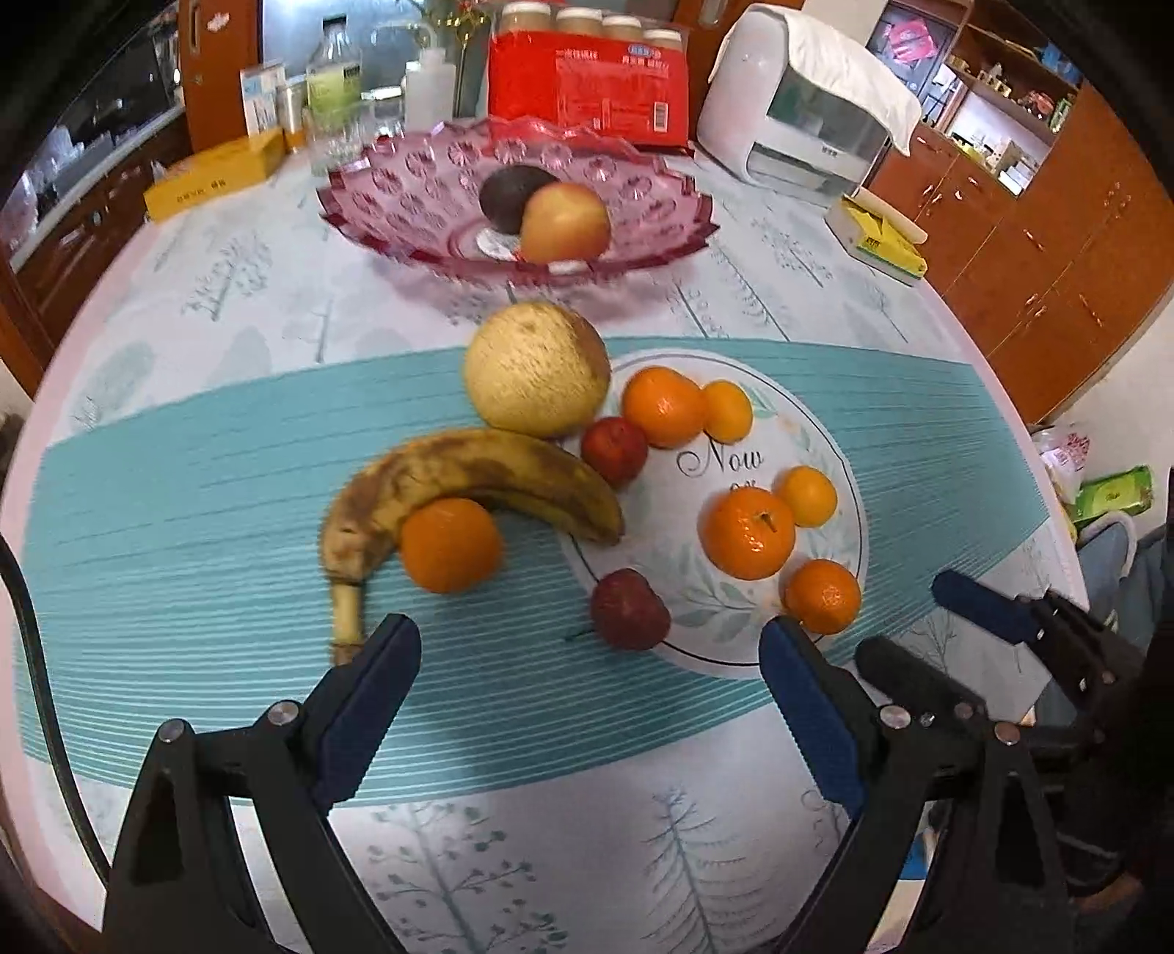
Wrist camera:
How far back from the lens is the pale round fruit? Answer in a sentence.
I'd say 0.176 m.
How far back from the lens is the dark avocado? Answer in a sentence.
I'd say 0.266 m.
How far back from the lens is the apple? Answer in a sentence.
I'd say 0.239 m.
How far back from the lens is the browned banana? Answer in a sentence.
I'd say 0.185 m.
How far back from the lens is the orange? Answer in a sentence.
I'd say 0.162 m.
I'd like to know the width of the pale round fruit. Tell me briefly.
Around 0.065 m across.
